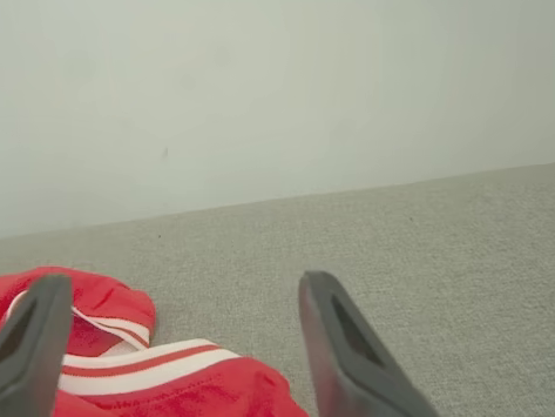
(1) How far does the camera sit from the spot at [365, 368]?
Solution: Roughly 9 cm from the viewpoint.
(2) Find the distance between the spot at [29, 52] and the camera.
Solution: Close to 53 cm.
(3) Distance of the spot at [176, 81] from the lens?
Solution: 56 cm.
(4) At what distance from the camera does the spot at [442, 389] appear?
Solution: It's roughly 25 cm from the lens.
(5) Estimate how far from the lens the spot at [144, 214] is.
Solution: 61 cm, roughly.
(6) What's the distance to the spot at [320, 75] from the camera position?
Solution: Roughly 56 cm from the viewpoint.
